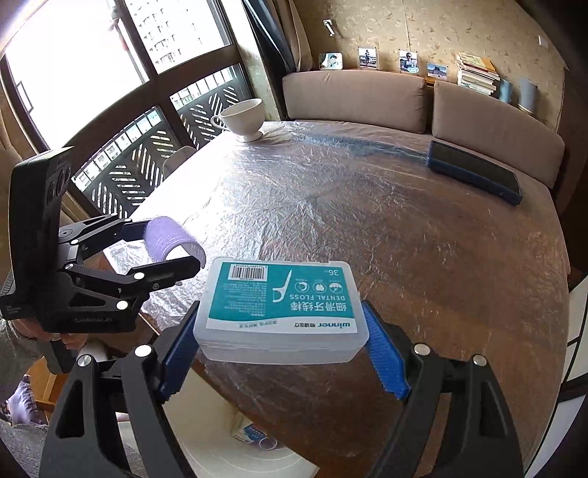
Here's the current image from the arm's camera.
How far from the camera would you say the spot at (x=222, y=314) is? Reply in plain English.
Close to 94 millimetres.
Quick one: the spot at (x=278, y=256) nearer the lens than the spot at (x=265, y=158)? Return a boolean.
True
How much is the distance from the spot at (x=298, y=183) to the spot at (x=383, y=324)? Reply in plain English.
The distance is about 235 millimetres.
